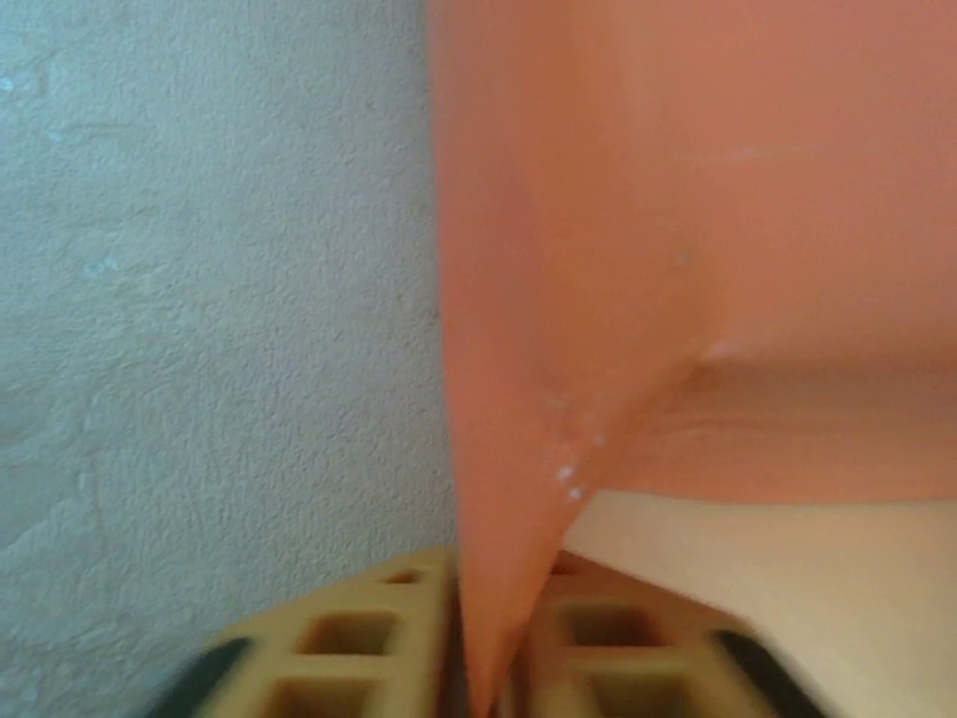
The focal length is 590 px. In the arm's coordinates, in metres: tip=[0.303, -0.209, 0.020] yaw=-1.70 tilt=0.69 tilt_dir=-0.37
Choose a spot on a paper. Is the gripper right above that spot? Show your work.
Paper: pixel (658, 225)
Going straight down, the gripper lands at: (475, 566)
Offset right in the image: about 0.034 m
Offset up in the image: about 0.062 m
Image right, in the arm's axes = (cos(yaw), sin(yaw)) = (cos(-1.70), sin(-1.70)) = (-0.129, -0.992)
Image up, in the arm's axes = (-sin(yaw), cos(yaw)) = (0.992, -0.129)
Move = offset right * image right + offset up * image up = 0.034 * (-0.129, -0.992) + 0.062 * (0.992, -0.129) = (0.057, -0.042) m
Goal = tip + move = (0.303, -0.209) + (0.057, -0.042) = (0.360, -0.251) m
Distance to move = sqrt(0.057^2 + (-0.042)^2) = 0.071 m
Lined up (within 0.02 m)? 0.071 >= 0.02, so no
